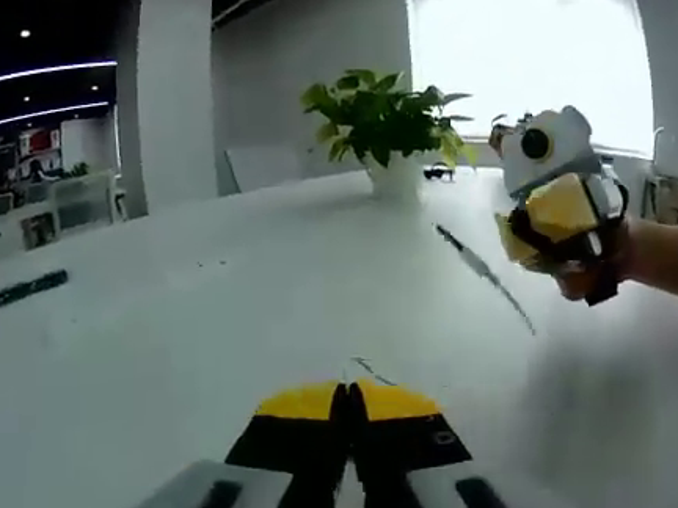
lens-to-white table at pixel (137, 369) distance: 9.1 in
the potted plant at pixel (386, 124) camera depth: 28.9 in
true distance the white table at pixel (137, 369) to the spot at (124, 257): 13.9 in
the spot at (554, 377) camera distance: 7.6 in
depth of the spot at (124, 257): 19.7 in
